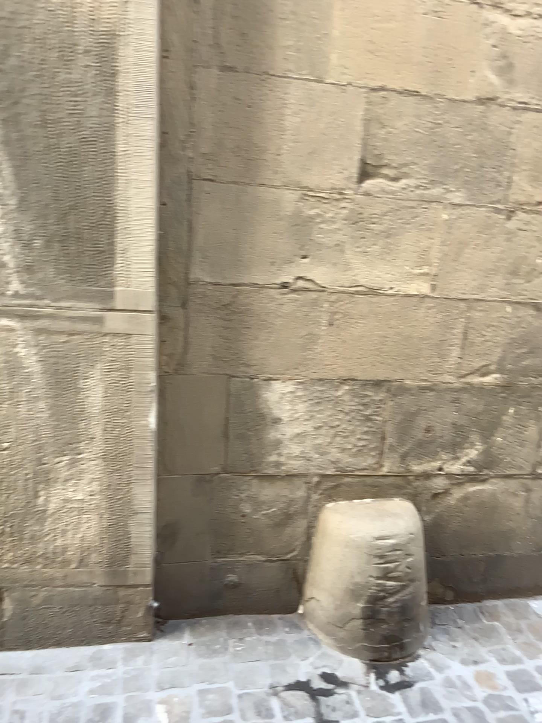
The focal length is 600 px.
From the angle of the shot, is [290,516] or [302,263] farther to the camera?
[290,516]

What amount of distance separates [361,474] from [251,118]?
1.23 meters

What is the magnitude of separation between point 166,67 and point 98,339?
2.58ft

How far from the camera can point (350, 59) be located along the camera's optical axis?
177 centimetres

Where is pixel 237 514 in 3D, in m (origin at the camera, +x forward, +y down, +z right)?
(2.08, 0.53, -0.12)

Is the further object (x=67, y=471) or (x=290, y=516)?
(x=290, y=516)

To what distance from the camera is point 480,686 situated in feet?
6.32

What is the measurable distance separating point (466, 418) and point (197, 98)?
1.38 m

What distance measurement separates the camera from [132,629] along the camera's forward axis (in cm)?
199

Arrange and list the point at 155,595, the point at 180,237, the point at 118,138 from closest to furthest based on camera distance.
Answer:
the point at 118,138 < the point at 180,237 < the point at 155,595

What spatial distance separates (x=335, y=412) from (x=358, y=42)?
45.2 inches

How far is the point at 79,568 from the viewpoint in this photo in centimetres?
192

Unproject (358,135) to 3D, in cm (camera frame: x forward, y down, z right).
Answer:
(183, -68, 26)

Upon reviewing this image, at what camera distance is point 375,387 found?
2.06 m

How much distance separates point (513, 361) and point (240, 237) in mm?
1068

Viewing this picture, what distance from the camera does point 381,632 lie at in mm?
2002

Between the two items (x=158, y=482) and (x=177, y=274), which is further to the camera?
(x=158, y=482)

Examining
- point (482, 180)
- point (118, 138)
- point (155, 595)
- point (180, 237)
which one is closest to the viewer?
point (118, 138)

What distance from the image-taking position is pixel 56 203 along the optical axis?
1.63 metres

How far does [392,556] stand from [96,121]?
1592 millimetres

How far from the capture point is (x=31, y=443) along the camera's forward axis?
1796 millimetres

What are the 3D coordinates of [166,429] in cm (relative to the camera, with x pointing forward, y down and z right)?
(196, 23, -34)

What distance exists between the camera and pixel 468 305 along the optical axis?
2.04 metres
